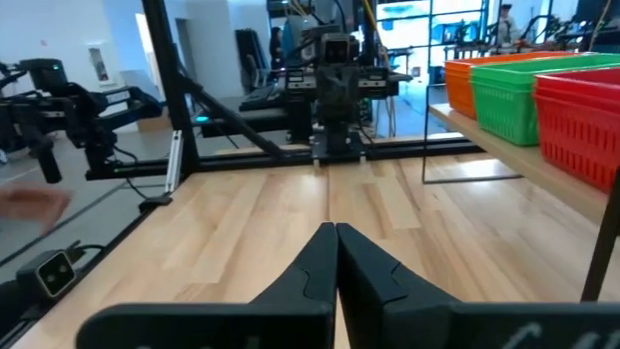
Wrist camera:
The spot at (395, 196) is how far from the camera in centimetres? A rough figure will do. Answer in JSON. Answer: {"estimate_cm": 56}
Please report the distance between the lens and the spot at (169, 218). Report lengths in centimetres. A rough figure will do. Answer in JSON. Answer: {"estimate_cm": 56}
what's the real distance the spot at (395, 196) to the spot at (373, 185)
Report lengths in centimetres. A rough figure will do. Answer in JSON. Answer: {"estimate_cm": 6}
